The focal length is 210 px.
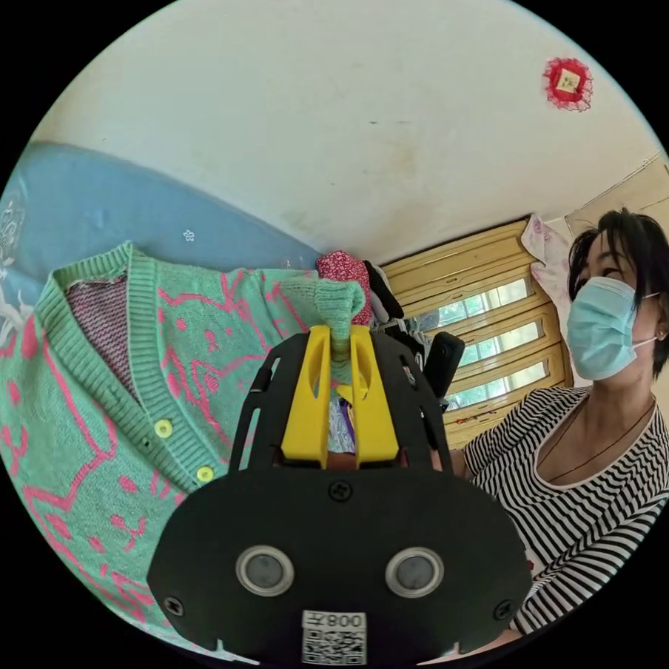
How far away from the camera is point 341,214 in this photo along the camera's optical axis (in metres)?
0.696

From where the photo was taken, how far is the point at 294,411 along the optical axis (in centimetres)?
7.4

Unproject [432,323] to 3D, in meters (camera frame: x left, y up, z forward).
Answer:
(-0.785, 0.085, 1.557)

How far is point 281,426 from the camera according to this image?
6.9 cm

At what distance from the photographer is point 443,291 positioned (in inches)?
55.44

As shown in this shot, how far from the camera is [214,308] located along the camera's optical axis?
12.08 inches

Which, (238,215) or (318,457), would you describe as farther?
(238,215)

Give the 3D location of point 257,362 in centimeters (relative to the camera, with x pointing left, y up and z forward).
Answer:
(14.2, -5.1, 36.7)

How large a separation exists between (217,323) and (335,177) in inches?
19.26

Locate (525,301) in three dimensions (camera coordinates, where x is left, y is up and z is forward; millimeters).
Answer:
(-1477, 252, 1184)

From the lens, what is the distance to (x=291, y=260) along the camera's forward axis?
0.656 m

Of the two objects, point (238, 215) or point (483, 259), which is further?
point (483, 259)

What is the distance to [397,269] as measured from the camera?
151.7 centimetres

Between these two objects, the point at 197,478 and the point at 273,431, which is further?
the point at 197,478

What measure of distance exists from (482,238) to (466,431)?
5.495 ft

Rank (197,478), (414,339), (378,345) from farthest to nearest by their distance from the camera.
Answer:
(414,339), (197,478), (378,345)

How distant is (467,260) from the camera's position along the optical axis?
1277mm

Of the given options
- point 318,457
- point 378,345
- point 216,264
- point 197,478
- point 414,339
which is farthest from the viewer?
point 414,339

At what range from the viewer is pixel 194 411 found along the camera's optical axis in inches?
9.00

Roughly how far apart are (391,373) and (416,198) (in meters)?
0.885

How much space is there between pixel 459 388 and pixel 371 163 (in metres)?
1.732

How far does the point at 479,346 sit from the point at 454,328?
0.884 ft

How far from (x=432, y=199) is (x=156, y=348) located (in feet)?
3.332
